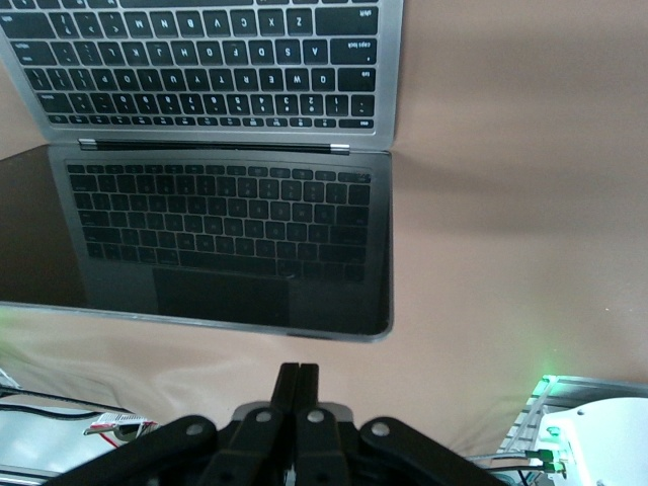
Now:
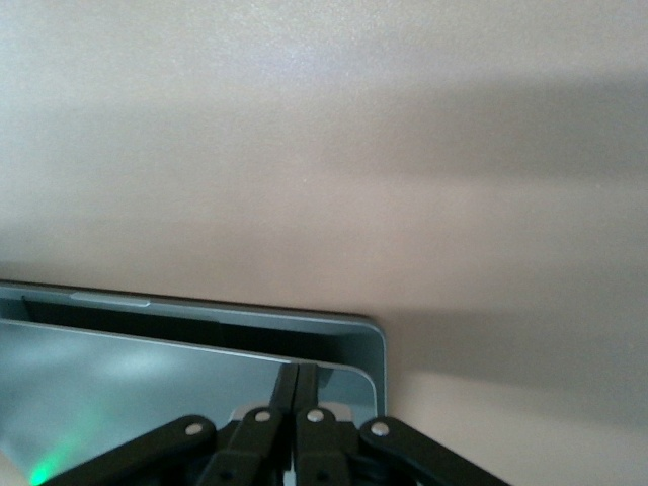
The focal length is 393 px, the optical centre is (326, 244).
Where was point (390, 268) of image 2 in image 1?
out of view
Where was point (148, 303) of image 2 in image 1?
out of view
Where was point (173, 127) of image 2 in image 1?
out of view
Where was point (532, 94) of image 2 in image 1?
out of view
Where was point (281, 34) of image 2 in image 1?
out of view
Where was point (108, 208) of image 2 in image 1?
out of view
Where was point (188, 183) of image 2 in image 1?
out of view
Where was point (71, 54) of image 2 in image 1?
out of view
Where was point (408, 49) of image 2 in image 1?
out of view
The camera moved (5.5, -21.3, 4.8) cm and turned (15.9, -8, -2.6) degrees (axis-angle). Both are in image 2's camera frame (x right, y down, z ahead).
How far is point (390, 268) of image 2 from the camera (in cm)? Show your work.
Match in image 1: out of view, so can't triangulate
Depth ≈ 16.8 cm
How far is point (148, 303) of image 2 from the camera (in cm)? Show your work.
Match in image 1: out of view, so can't triangulate
Depth ≈ 20.7 cm
